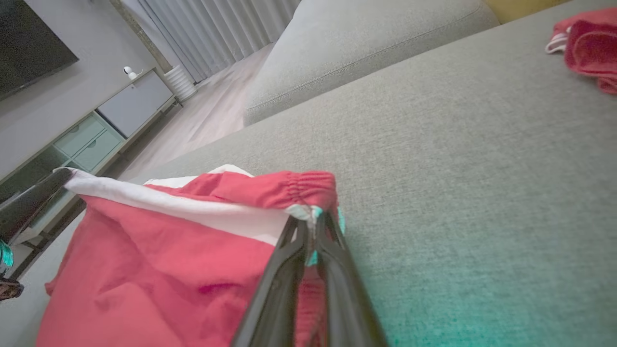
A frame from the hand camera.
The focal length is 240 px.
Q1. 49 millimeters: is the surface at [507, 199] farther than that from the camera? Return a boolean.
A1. true

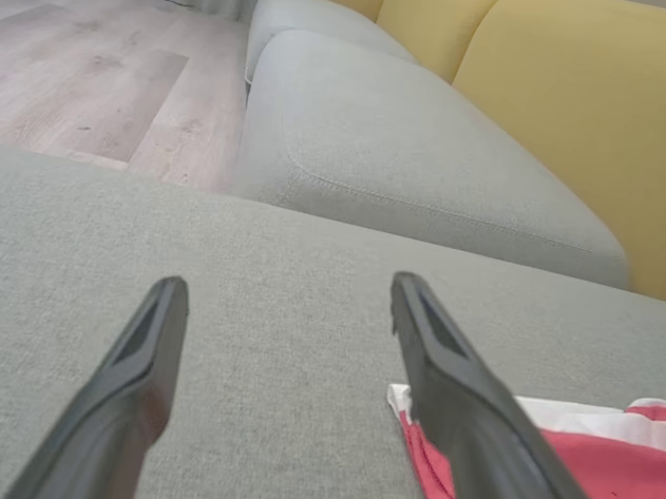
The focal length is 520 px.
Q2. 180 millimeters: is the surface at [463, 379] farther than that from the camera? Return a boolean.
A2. false

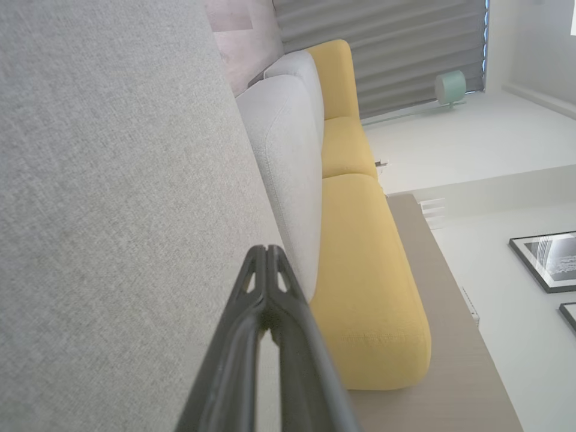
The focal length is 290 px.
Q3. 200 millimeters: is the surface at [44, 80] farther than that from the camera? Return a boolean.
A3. false

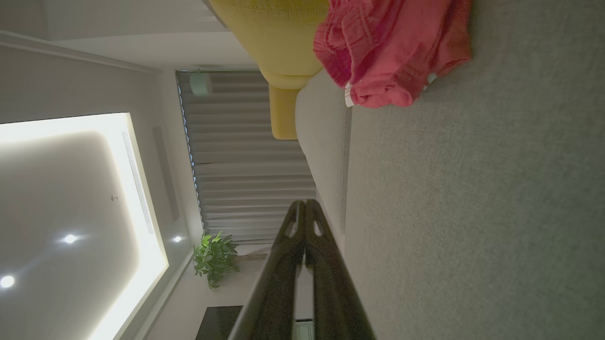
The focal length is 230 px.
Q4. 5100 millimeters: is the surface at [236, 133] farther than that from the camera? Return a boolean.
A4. false

